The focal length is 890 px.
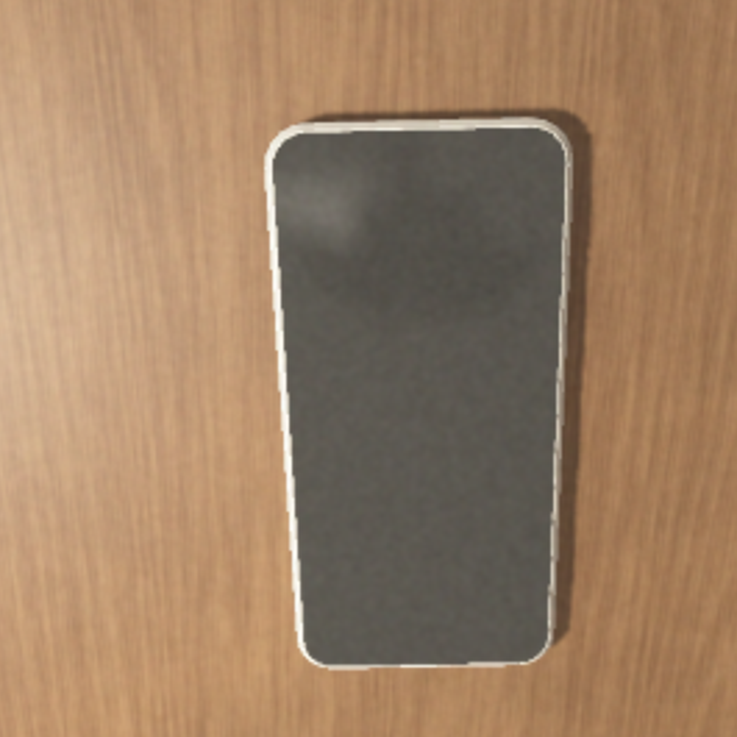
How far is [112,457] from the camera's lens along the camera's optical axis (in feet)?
0.812

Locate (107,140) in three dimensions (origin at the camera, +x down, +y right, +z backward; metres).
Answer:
(-0.056, -0.064, -0.221)

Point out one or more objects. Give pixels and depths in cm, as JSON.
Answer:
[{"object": "phone", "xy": [421, 385], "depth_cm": 23.0}]

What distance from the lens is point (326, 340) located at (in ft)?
0.744

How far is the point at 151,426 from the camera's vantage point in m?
0.244

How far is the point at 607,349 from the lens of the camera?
23.4 cm

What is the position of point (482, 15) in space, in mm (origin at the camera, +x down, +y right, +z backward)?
(-83, 27, -210)

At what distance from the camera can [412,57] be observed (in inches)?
8.39

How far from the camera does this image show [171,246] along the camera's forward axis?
22.9 cm

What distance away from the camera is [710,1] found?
207 millimetres

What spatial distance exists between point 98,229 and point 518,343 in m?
0.110

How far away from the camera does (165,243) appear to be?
0.751 ft
